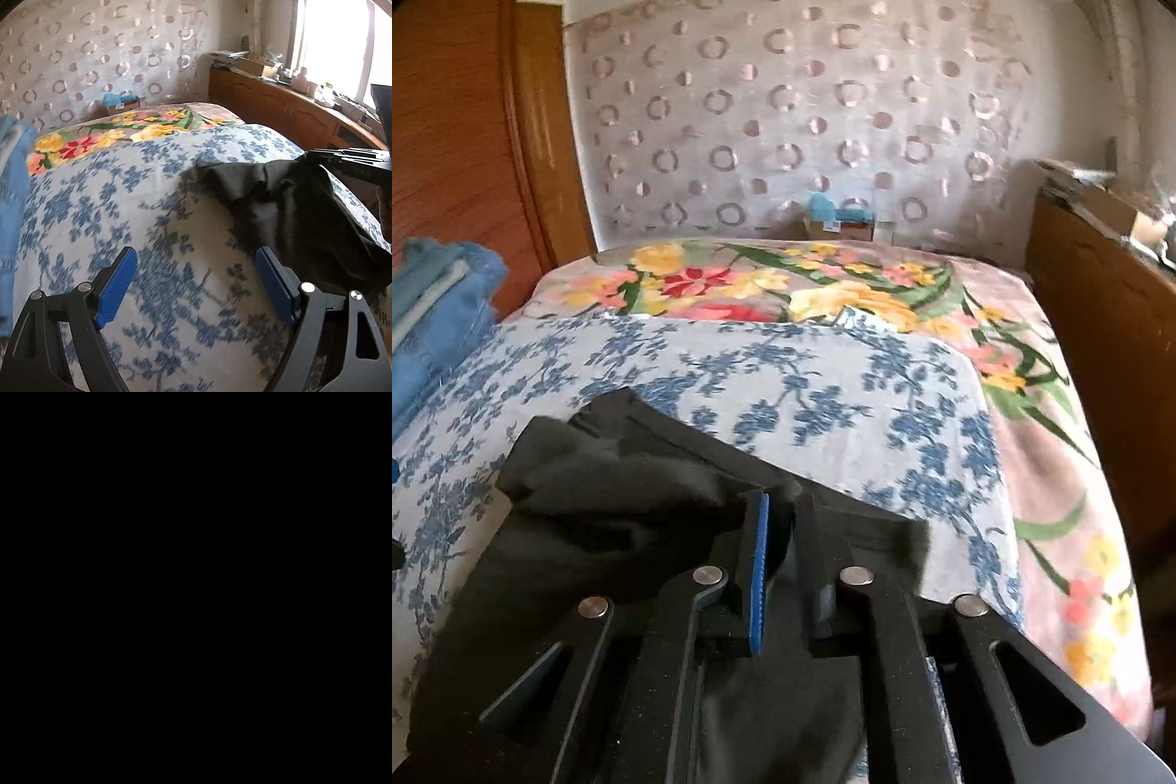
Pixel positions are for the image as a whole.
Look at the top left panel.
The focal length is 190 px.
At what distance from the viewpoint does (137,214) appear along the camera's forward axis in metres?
0.202

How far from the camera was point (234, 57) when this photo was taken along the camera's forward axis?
1.473 meters

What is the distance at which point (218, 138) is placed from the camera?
1.130ft

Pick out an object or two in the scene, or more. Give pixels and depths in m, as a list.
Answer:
- blue-flowered bedspread (140, 211): 0.206 m
- black pants (300, 217): 0.184 m

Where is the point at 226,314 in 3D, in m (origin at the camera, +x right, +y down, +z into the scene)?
(0.026, 0.099, 0.132)

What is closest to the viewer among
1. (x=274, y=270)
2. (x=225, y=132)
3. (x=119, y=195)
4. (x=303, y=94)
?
(x=274, y=270)

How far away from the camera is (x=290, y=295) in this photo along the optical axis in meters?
0.065

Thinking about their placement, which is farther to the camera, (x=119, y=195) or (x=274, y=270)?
(x=119, y=195)

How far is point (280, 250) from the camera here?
16.6 centimetres

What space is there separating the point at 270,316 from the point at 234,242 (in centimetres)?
8.4

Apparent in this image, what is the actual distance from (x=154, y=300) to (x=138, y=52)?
6.443 feet

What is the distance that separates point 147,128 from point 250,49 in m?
1.580

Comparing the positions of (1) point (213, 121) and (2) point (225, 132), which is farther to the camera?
(1) point (213, 121)

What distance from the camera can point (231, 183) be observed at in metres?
0.205

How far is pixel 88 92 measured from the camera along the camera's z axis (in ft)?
4.487

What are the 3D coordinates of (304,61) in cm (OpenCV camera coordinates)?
(106.9, -135.3, 126.3)

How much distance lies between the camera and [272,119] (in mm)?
1368

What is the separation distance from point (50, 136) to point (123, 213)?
1106 mm
